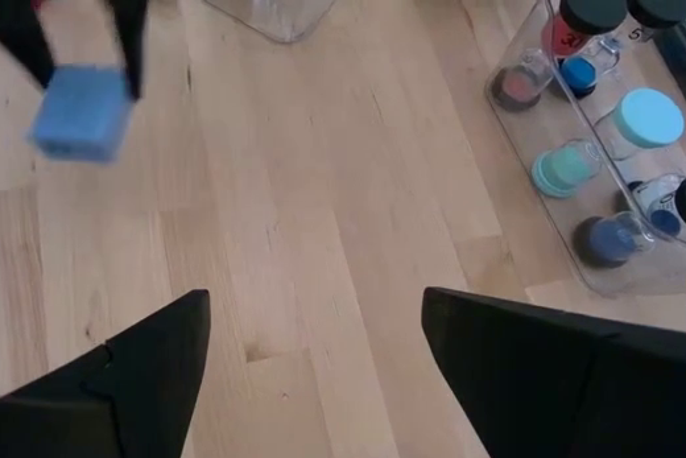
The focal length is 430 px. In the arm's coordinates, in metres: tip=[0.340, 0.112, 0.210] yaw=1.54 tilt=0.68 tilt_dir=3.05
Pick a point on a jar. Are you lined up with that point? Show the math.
Jar: at (643, 126)
Going straight down, the gripper lands at: (282, 353)
Error right in the image ≈ 0.241 m
Error up in the image ≈ 0.144 m
Image right, in the arm's axes = (cos(yaw), sin(yaw)) = (cos(1.54), sin(1.54)) = (0.031, 1.000)
Image up, in the arm's axes = (-sin(yaw), cos(yaw)) = (-1.000, 0.031)
Move = error right × image right + error up × image up = 0.241 × (0.031, 1.000) + 0.144 × (-1.000, 0.031) = (-0.137, 0.245) m
New position = tip + move = (0.340, 0.112) + (-0.137, 0.245) = (0.203, 0.357) m
Distance to move = √((-0.137)² + 0.245²) = 0.281 m
Lined up (within 0.02 m)? 0.281 ≥ 0.02, so no
